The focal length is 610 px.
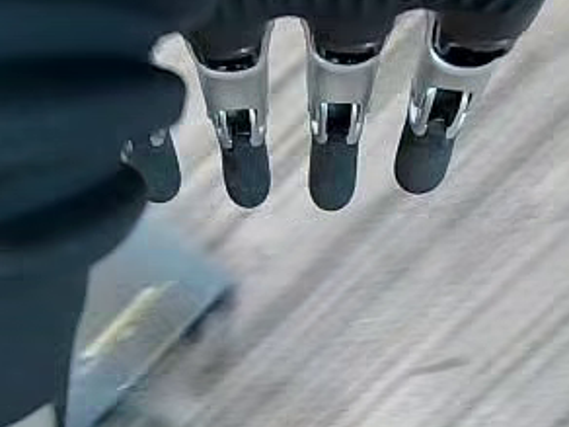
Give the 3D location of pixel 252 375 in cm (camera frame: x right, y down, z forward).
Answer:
(-3.3, 16.8, 62.3)

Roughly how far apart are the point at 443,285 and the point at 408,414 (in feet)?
0.429

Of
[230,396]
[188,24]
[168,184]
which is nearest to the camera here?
[188,24]

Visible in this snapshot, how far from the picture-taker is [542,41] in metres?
0.664

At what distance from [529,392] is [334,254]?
0.762 ft

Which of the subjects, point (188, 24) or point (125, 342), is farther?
point (125, 342)

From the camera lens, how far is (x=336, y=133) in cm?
17.4

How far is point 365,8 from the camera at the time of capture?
0.327ft

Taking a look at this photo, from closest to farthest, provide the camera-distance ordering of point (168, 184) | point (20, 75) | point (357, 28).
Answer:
point (20, 75), point (357, 28), point (168, 184)

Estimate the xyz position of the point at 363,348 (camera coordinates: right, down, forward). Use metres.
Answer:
(0.080, 0.134, 0.601)

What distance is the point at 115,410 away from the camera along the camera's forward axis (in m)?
0.646

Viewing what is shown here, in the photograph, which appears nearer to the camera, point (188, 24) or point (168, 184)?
point (188, 24)

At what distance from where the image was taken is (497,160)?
24.92 inches

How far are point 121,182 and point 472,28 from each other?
0.074 m

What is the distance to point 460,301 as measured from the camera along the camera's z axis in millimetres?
593

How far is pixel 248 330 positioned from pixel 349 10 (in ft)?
1.847

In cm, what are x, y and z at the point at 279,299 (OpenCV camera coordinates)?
(-0.4, 9.0, 64.3)

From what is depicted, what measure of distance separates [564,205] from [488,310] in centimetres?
12.1

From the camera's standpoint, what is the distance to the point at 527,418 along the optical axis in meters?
0.540

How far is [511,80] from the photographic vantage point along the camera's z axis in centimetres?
65.9

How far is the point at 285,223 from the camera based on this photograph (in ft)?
2.205

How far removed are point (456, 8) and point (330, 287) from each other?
53.8cm
